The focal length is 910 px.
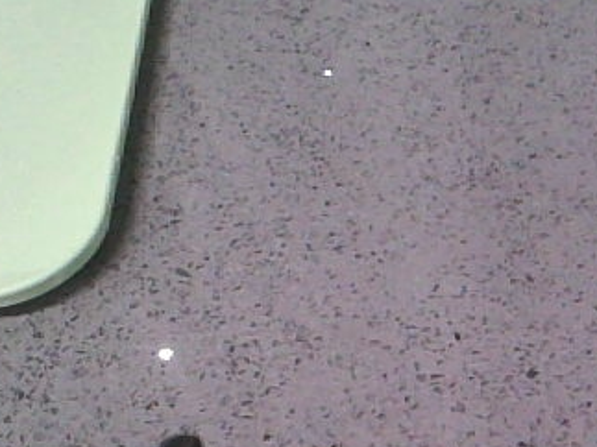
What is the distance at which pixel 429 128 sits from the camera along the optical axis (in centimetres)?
35.2

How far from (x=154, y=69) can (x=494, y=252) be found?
0.577 feet

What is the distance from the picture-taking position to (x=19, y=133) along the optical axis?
1.255 ft

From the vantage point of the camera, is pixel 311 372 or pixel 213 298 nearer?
pixel 311 372

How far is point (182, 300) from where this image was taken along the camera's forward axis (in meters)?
0.314

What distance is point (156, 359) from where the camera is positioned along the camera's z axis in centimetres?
30.0

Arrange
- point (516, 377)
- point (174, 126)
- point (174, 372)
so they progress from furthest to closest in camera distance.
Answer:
point (174, 126) > point (174, 372) > point (516, 377)

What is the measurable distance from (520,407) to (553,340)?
0.026 m

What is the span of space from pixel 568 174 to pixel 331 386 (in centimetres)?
11.9

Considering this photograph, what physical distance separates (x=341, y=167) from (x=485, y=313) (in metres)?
0.087

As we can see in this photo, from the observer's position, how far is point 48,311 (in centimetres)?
32.1

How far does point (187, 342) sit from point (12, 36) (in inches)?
7.78

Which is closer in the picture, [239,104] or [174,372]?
[174,372]

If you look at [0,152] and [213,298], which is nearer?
[213,298]

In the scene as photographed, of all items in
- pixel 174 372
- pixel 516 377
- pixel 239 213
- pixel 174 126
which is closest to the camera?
pixel 516 377

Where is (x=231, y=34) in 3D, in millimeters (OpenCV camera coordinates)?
(-29, -83, 411)

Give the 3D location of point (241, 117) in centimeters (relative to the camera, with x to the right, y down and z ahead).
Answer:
(-2.3, -4.3, 37.3)

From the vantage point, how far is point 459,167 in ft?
1.099

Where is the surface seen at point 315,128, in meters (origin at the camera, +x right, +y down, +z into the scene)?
(0.007, -0.038, 0.362)

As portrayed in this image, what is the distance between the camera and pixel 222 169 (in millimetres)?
354

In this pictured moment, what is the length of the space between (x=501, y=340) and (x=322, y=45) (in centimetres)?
17.0

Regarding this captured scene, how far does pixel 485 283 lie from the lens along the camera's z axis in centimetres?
29.8

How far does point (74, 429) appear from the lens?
0.288 metres
